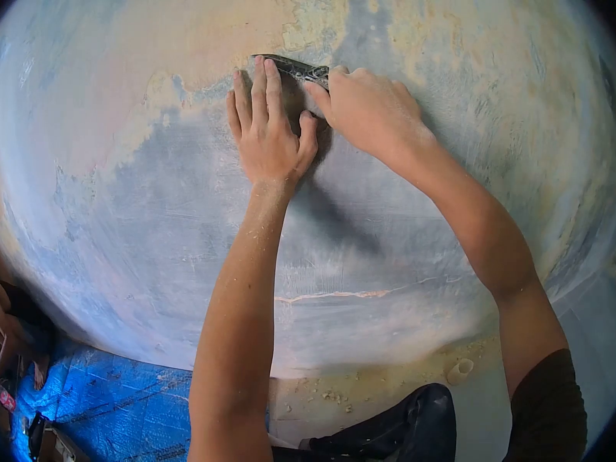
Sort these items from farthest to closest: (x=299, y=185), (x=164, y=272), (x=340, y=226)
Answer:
(x=164, y=272)
(x=340, y=226)
(x=299, y=185)

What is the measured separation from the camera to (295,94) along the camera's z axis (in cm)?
27.0

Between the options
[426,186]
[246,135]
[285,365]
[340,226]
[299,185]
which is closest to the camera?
[426,186]

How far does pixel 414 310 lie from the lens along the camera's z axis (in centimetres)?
52.0

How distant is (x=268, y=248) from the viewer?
24.4 centimetres

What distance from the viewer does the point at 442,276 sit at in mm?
466

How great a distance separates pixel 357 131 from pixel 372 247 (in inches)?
9.87

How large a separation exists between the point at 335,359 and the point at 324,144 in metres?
0.59

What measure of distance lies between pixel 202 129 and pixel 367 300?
1.474ft

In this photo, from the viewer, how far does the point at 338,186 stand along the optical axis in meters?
0.34

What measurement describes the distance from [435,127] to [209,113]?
1.066 ft

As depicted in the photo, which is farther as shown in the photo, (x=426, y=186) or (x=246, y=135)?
(x=246, y=135)

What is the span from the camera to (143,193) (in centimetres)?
32.7

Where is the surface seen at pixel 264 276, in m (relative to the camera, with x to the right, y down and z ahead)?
(-0.043, 0.046, 0.232)

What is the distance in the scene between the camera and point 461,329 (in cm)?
63.4

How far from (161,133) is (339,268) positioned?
1.231ft

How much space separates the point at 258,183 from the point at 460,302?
60.0 cm

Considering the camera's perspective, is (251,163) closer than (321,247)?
Yes

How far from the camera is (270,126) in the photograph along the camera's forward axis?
0.25 metres

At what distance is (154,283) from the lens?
0.44 meters

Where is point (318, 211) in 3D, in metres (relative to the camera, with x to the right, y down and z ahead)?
(0.016, -0.031, 0.364)

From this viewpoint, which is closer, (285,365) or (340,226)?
(340,226)

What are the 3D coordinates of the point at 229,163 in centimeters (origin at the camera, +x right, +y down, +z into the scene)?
(-11.1, -9.7, 31.4)
